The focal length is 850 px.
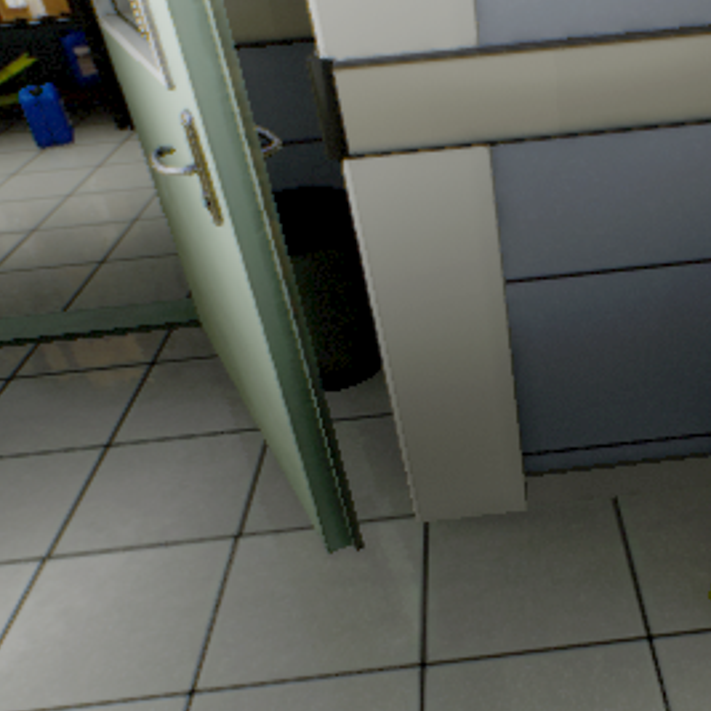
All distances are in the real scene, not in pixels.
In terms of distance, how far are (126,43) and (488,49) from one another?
1.00 meters

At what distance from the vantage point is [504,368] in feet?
6.48

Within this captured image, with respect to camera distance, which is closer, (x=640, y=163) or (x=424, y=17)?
(x=424, y=17)

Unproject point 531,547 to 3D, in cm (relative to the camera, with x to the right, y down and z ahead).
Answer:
(44, 48, 206)

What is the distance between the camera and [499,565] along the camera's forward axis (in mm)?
2031

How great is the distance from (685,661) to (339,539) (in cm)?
89

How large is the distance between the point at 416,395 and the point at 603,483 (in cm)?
56

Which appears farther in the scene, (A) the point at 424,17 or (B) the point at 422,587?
(B) the point at 422,587

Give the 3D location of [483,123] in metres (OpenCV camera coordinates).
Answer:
(0.26, -0.45, 1.69)

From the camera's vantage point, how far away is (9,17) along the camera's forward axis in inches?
237

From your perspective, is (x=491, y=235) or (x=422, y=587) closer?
(x=491, y=235)

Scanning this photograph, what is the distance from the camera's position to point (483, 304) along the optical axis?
1.90 metres

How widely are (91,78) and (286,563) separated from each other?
512cm

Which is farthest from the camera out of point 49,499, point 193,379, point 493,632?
point 193,379

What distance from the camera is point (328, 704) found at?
5.89 ft

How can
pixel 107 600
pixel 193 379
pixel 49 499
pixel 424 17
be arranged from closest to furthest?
pixel 424 17
pixel 107 600
pixel 49 499
pixel 193 379

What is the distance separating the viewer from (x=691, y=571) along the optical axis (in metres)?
1.87

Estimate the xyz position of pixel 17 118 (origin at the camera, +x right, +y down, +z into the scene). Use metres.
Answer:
(-2.32, -1.66, 6.99)

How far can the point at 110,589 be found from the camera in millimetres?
2265

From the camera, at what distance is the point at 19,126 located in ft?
22.2

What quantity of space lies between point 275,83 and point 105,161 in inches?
116

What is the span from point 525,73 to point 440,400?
0.77 m

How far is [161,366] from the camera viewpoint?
10.7ft
